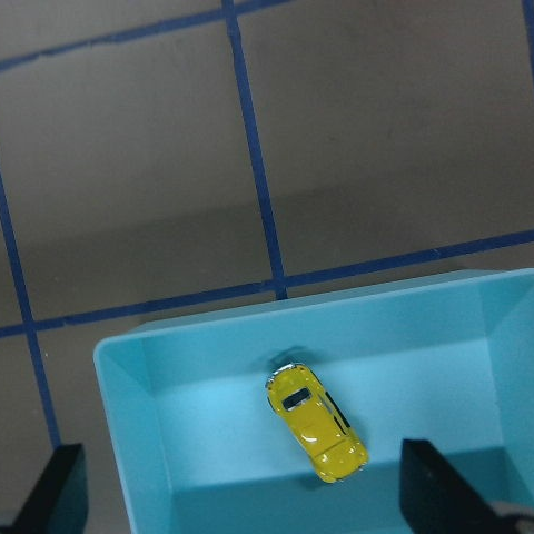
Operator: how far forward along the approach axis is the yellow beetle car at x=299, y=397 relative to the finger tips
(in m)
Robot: 0.26 m.
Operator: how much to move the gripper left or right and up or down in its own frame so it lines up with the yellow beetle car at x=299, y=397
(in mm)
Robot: Right by 68 mm, then down by 75 mm.
